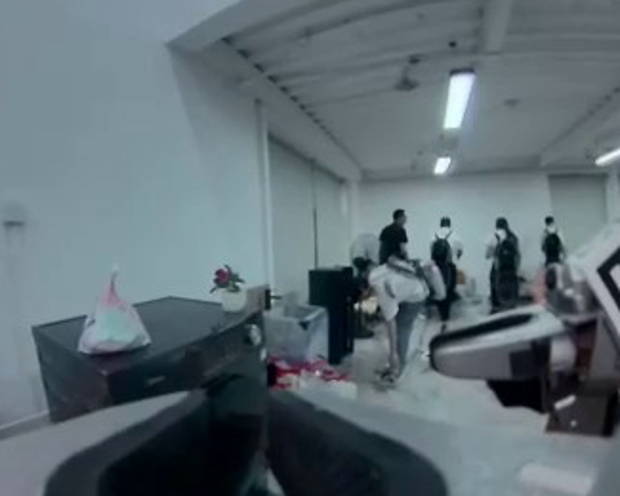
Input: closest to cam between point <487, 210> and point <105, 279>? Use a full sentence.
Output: Comparing how far point <487, 210> and point <105, 279> are from the camera, the nearer is point <105, 279>.
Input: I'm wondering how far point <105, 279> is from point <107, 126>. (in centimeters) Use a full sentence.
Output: The real-world distance between point <107, 126> and point <105, 279> is approximately 74.5 centimeters.
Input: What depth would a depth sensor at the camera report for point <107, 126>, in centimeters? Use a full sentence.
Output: The distance between the lens and point <107, 126> is 107.3 centimeters.
